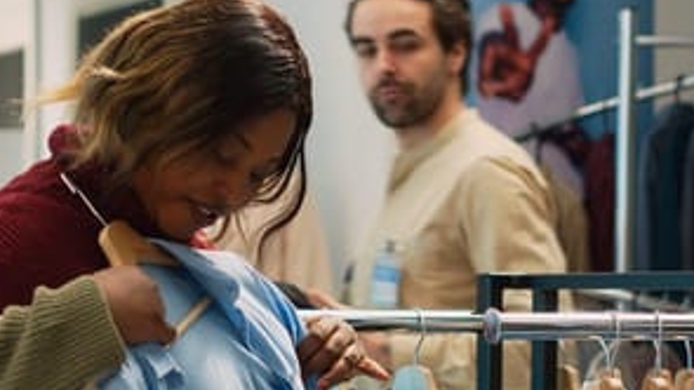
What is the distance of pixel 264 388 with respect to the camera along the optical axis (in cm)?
202

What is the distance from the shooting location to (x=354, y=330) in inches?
92.1

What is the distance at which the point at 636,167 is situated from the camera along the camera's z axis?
5.34 meters

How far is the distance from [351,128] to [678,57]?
0.88m

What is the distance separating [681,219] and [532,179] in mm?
891

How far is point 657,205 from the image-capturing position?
543 cm

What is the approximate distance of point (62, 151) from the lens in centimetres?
196

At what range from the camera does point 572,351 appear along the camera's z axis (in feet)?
14.6

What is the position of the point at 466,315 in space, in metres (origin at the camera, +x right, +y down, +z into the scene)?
(0.13, 0.13, 2.50)

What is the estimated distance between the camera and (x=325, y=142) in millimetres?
6148

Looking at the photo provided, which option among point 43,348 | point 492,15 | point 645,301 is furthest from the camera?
point 492,15

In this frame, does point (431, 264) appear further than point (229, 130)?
Yes

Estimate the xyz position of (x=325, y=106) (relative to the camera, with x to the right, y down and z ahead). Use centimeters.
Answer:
(-6, -23, 611)

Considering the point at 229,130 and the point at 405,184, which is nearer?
the point at 229,130

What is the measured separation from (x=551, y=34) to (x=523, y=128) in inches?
9.8

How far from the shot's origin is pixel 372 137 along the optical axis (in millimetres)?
5890

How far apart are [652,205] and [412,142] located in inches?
30.4

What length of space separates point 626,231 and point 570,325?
2.66 m

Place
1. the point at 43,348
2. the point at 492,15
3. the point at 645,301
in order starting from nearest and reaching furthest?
the point at 43,348
the point at 645,301
the point at 492,15

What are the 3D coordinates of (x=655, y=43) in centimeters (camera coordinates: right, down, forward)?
(68, -33, 521)

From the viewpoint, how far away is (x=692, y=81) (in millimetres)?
5213

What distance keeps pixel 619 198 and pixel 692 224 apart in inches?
11.7

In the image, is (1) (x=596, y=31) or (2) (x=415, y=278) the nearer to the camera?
(2) (x=415, y=278)
